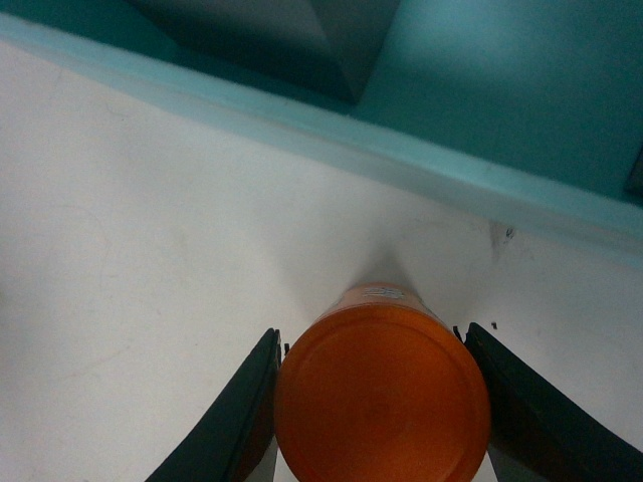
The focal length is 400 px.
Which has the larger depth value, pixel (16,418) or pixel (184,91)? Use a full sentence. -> Of the two, pixel (16,418) and pixel (184,91), the farther is pixel (16,418).
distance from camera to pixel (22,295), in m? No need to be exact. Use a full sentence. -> Pixel (22,295) appears at a camera distance of 0.20 m.
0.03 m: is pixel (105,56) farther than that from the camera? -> yep
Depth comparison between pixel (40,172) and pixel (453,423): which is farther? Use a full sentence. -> Depth comparison of pixel (40,172) and pixel (453,423): the farther is pixel (40,172).
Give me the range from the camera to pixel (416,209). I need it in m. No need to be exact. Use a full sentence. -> Seen from the camera, pixel (416,209) lies at a depth of 0.16 m.
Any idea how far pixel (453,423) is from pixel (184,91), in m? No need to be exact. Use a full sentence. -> The direct distance between pixel (453,423) and pixel (184,91) works out to 0.08 m.
